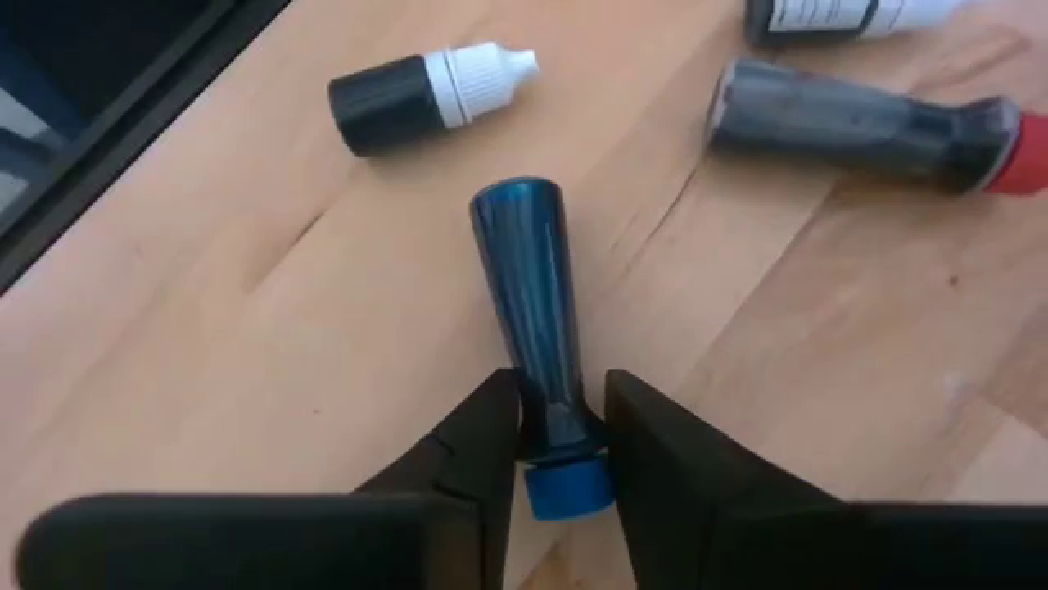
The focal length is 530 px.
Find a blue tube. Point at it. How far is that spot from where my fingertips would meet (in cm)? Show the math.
Where the fingertips would meet: pixel (571, 388), depth ≈ 10.9 cm
Blue tube: pixel (528, 281), depth ≈ 10.3 cm
Forward = object depth - fingertip depth = 10.3 - 10.9 = -0.6 cm
Right of the fingertips ≈ -0.9 cm
Down from the fingertips ≈ -2.2 cm
Straight-line distance = sqrt(forward^2 + right^2 + down^2) = sqrt((-0.6)^2 + (-0.9)^2 + (-2.2)^2) = 2.5 cm
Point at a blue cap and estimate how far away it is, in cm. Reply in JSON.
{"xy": [569, 489], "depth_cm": 9.4}
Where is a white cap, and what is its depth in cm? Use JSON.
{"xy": [477, 81], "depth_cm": 12.3}
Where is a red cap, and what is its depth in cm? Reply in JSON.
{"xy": [1025, 156], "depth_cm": 10.1}
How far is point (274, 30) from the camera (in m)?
0.153
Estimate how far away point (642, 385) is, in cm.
9.6
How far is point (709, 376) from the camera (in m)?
0.114
